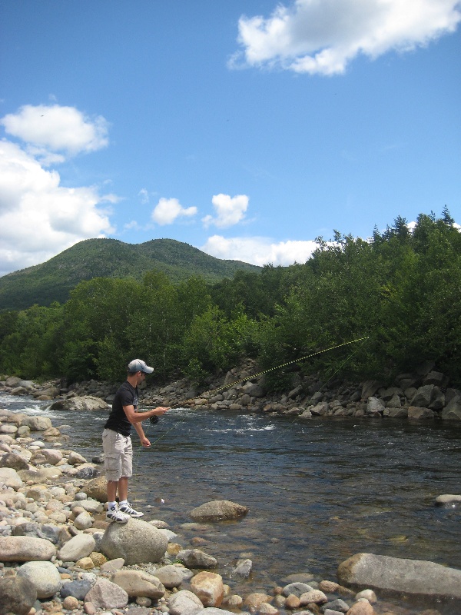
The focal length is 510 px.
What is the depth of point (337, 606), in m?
5.414
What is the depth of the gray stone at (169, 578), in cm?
596.1
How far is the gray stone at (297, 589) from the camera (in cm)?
580.9
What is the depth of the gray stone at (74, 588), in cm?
527.3
